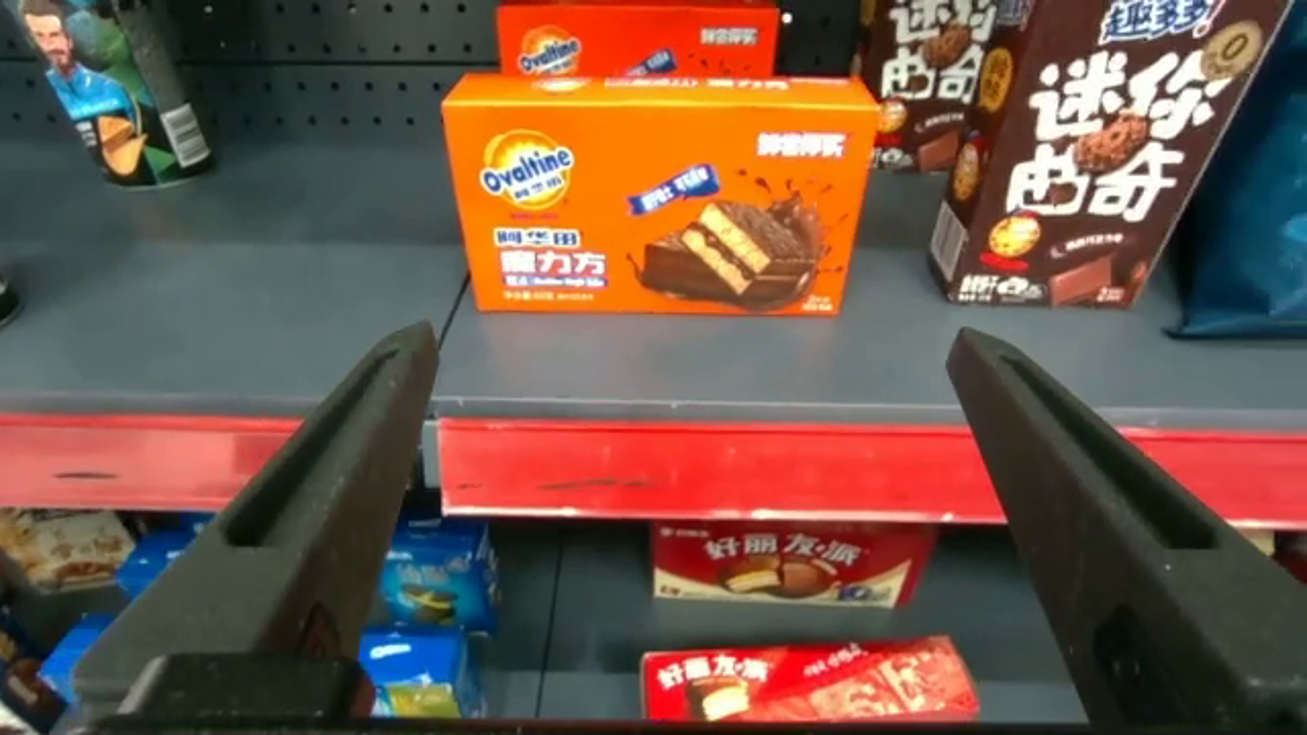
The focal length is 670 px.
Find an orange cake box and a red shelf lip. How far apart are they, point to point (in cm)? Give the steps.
Orange cake box: at (660, 190), depth ≈ 27.1 cm
Red shelf lip: at (552, 468), depth ≈ 26.5 cm
Offset across the image ≈ 11.9 cm
Depth offset = 27.1 - 26.5 = 0.6 cm
Distance = sqrt(offset across the image^2 + depth offset^2) = sqrt(11.9^2 + 0.6^2) = 11.9 cm
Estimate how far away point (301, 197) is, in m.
0.415
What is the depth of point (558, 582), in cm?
65.4
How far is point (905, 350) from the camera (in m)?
0.300
